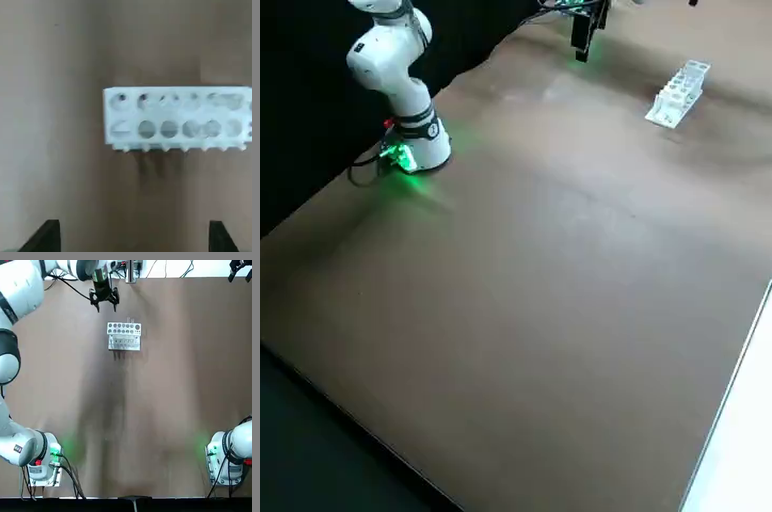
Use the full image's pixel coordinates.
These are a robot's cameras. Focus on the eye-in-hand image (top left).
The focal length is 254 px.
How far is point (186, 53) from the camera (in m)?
0.385
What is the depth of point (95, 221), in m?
0.437
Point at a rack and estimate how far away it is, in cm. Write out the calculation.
Position in the image: (191, 116)
Edges: (192, 86), (192, 148)
Span in pixels = 148 - 86 = 62 px
True span ≈ 7.9 cm
Depth = focal length · true span / span in pixels = 254 · 7.9 / 62 = 32.4 cm
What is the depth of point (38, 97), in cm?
38.4
